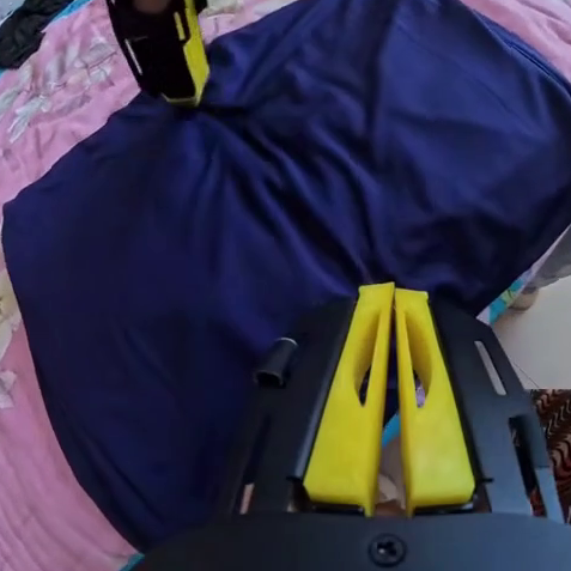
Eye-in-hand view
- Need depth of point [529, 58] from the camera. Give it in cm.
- Point [529, 58] sits about 18.4 centimetres away.
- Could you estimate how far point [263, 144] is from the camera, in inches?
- About 8.6 inches.
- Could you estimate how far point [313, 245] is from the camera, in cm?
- Maybe 19.1 centimetres.
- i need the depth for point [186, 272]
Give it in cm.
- Around 20.2 centimetres.
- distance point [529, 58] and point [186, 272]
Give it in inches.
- My estimate is 11.8 inches.
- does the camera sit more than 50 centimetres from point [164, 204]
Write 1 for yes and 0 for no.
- 0
